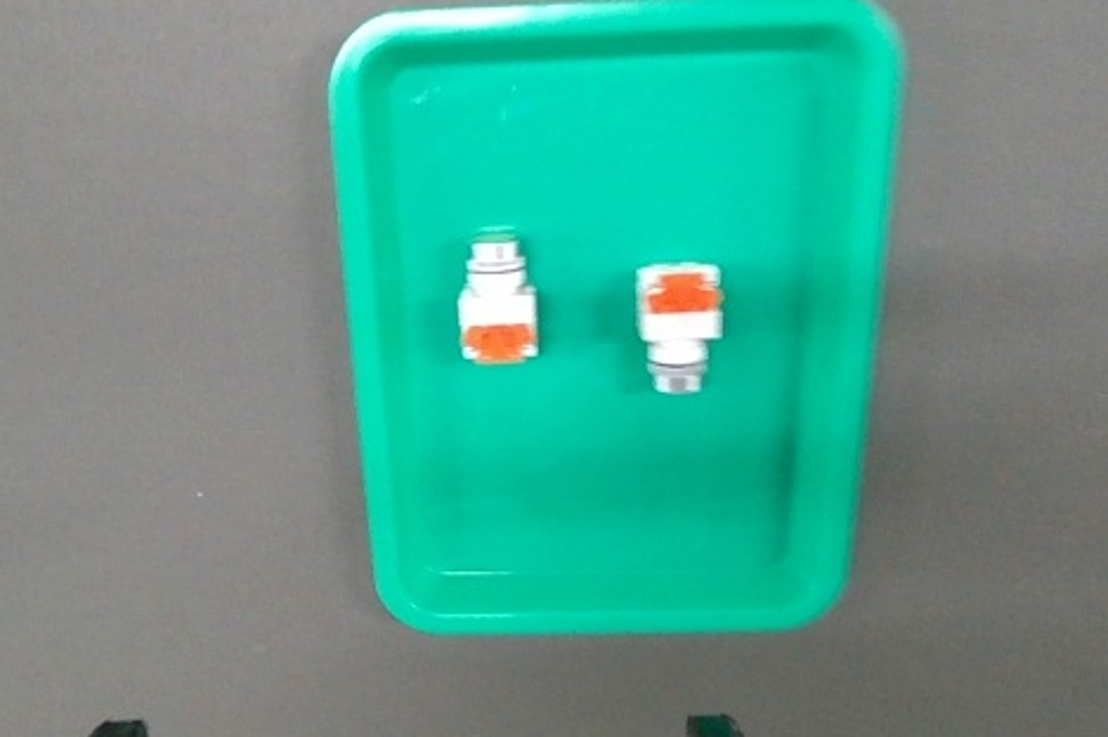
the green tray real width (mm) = 264
